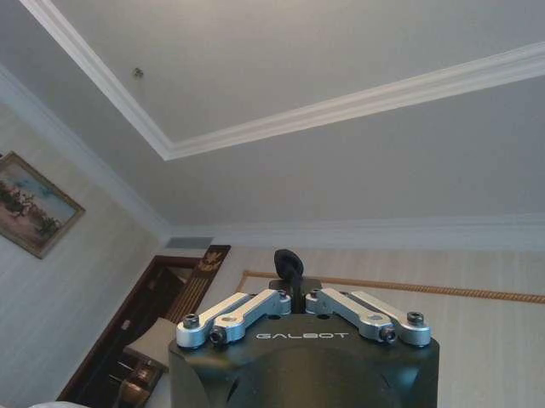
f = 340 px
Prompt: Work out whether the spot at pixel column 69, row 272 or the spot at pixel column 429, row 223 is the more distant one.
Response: spot at pixel column 69, row 272

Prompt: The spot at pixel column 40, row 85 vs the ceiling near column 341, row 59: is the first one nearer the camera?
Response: no

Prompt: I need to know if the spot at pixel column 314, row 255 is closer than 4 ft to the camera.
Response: no

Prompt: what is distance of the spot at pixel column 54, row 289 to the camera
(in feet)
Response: 10

